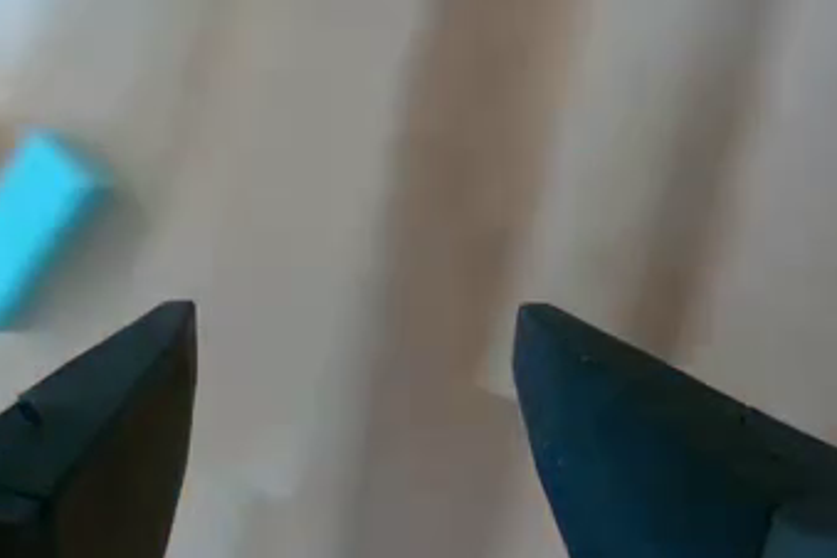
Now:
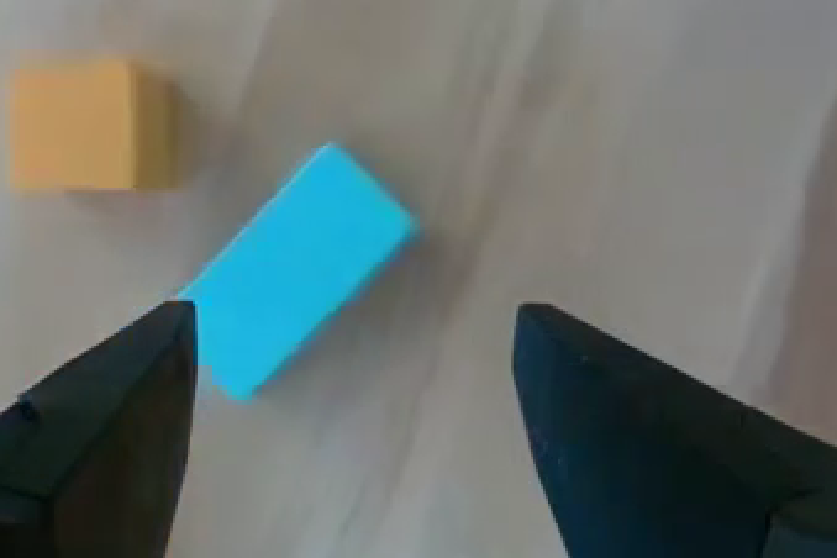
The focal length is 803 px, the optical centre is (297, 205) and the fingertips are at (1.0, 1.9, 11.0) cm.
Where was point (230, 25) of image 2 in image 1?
out of view
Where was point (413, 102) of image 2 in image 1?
[113, 101]
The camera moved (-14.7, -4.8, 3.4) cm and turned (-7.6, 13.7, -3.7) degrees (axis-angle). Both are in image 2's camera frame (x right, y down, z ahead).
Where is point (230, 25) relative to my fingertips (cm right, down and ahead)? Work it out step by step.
Same point in image 1: out of view, so can't triangulate
Estimated depth ≈ 20.5 cm
Right of the camera = (x − centre x) × depth / focal length = (230 − 297) × 20.5 / 803 = -1.7 cm
Down from the camera = (y − centre y) × depth / focal length = (25 − 205) × 20.5 / 803 = -4.6 cm
Offset = (right, down, depth) − fingertips = (-1.7, -4.6, 20.5) − (1.0, 1.9, 11.0) = (-2.7, -6.5, 9.5) cm
Between the fingers? no
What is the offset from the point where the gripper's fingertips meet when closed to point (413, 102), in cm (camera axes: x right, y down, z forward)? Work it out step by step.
Same point in image 1: (113, 101)
Lens distortion: small
With the camera's turn undone = (113, 101) rotated by (7.6, -13.7, 3.7) degrees = (-102, -45)
Disparity in x = -102 − 413 = -515 px
Pixels from centre = -102 − 297 = -399 px
Depth = (focal length × move right − pixels from centre × move ahead) / disparity = (803 × (-14.7) − (-399) × 3.4) / (-515) = (-11804.1 − (-1356.6)) / (-515) = -10447.5 / (-515) = 20.3 cm
Right of the camera = (x − centre x) × depth / focal length = (413 − 297) × 20.3 / 803 = 2.9 cm
Down from the camera = (y − centre y) × depth / focal length = (102 − 205) × 20.3 / 803 = -2.6 cm
Offset = (right, down, depth) − fingertips = (2.9, -2.6, 20.3) − (1.0, 1.9, 11.0) = (1.9, -4.5, 9.3) cm
Between the fingers? no
